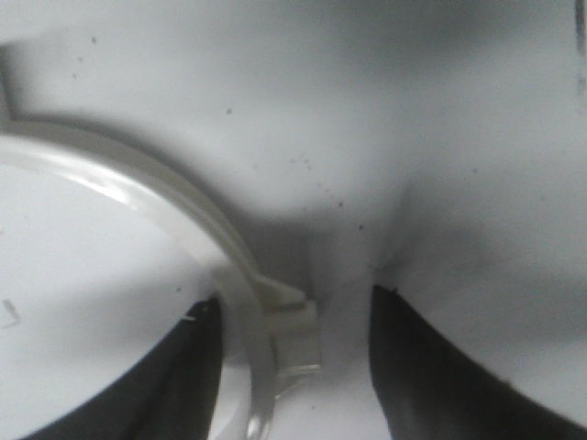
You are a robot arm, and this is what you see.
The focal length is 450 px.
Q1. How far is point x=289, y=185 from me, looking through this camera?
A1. About 4.6 in.

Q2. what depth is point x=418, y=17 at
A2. About 4.3 in.

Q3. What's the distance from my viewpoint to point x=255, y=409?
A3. About 4.7 in.

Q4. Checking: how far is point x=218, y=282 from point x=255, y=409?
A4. About 1.5 in.

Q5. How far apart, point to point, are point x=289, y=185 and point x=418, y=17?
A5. About 2.0 in.

